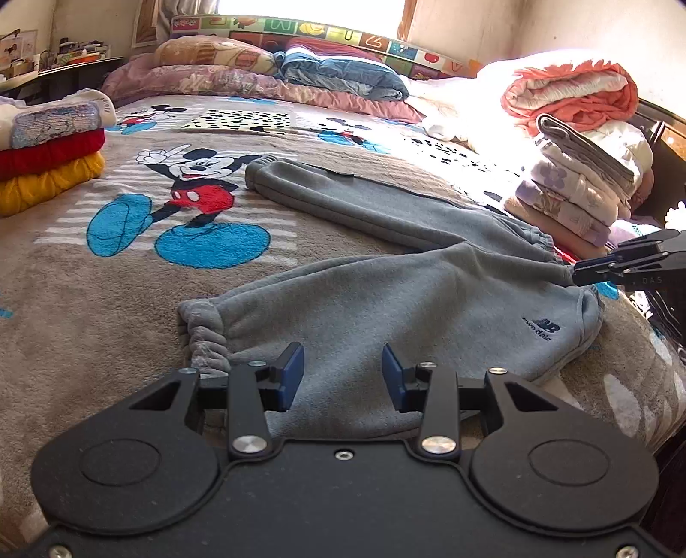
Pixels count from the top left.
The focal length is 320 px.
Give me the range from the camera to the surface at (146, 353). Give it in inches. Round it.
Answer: 7 inches
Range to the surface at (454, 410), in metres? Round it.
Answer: 0.07 metres
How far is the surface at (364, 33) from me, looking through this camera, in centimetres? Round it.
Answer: 130 centimetres
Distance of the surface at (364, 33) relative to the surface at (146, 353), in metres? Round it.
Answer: 1.73 metres
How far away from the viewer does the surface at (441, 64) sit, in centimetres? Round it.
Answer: 144 centimetres
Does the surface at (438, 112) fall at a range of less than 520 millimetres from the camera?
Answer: no
